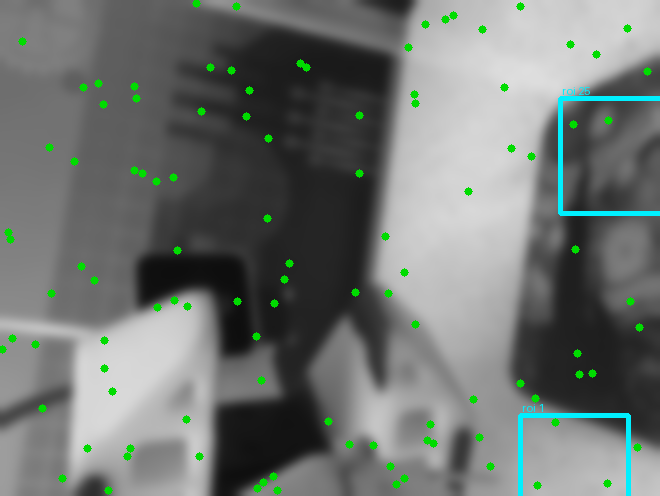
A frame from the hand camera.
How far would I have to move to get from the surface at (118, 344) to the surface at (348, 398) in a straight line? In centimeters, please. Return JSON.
{"answer_cm": 5.6}

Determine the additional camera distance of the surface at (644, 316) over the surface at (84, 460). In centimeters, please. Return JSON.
{"answer_cm": 7.5}

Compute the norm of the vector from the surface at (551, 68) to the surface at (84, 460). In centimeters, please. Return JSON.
{"answer_cm": 39.3}

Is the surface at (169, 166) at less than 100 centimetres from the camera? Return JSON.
{"answer": true}

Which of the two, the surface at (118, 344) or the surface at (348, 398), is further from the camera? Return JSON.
{"answer": "surface at (348, 398)"}

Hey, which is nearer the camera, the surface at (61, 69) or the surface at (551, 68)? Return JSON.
{"answer": "surface at (551, 68)"}

